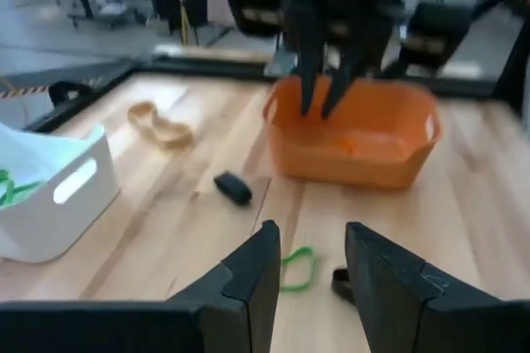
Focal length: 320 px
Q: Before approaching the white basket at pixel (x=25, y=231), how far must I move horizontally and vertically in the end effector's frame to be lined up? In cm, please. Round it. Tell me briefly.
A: Move 24 cm left and 8 cm down.
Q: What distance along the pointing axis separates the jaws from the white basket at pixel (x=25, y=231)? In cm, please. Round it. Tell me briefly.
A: I'd say 14 cm.
